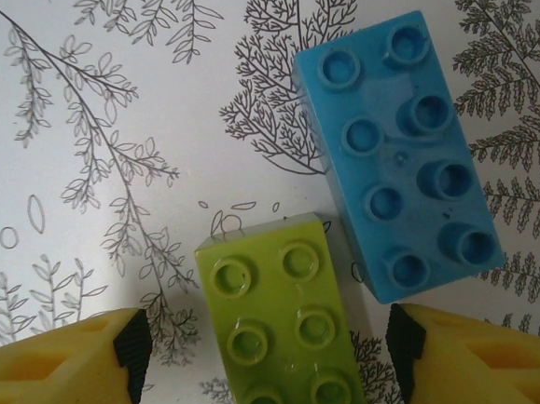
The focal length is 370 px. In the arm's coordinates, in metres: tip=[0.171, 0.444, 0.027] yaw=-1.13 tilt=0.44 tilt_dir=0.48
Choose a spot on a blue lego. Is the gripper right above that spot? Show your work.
Blue lego: at (397, 153)
Going straight down, the gripper lands at: (269, 323)
Offset right in the image ≈ 0.030 m
Offset up in the image ≈ 0.043 m
Image right, in the arm's axes = (cos(yaw), sin(yaw)) = (cos(-1.13), sin(-1.13)) = (0.427, -0.904)
Image up, in the arm's axes = (-sin(yaw), cos(yaw)) = (0.904, 0.427)
Move = offset right · image right + offset up · image up = 0.030 · (0.427, -0.904) + 0.043 · (0.904, 0.427) = (0.052, -0.009) m
Target = tip + move = (0.171, 0.444) + (0.052, -0.009) = (0.223, 0.435) m
Length of the move = √(0.052² + (-0.009)²) = 0.053 m
Lined up (within 0.02 m)? 0.053 ≥ 0.02, so no
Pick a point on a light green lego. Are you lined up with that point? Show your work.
Light green lego: at (281, 320)
Going straight down, the gripper lands at: (269, 323)
Offset right in the image ≈ 0.003 m
Offset up in the image ≈ 0.004 m
Image right, in the arm's axes = (cos(yaw), sin(yaw)) = (cos(-1.13), sin(-1.13)) = (0.427, -0.904)
Image up, in the arm's axes = (-sin(yaw), cos(yaw)) = (0.904, 0.427)
Move = offset right · image right + offset up · image up = 0.003 · (0.427, -0.904) + 0.004 · (0.904, 0.427) = (0.005, -0.001) m
Target = tip + move = (0.171, 0.444) + (0.005, -0.001) = (0.176, 0.443) m
Length of the move = √(0.005² + (-0.001)²) = 0.005 m
Lined up (within 0.02 m)? 0.005 < 0.02, so yes
